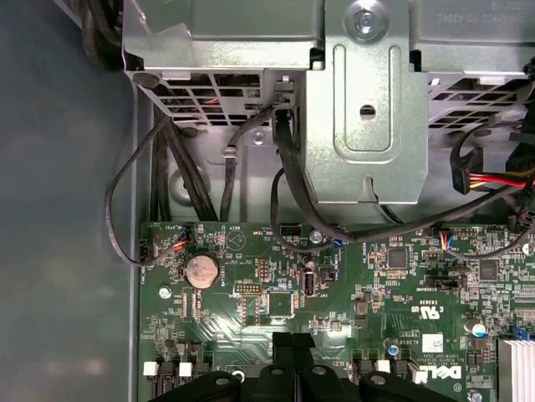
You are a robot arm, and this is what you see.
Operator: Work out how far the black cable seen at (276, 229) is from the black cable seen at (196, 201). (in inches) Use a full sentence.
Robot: Between the black cable seen at (276, 229) and the black cable seen at (196, 201), the distance is 2.2 inches.
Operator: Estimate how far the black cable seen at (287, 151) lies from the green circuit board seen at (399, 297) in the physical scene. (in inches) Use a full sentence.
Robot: In the real scene, the green circuit board seen at (399, 297) and the black cable seen at (287, 151) are separated by 5.1 inches, point to point.
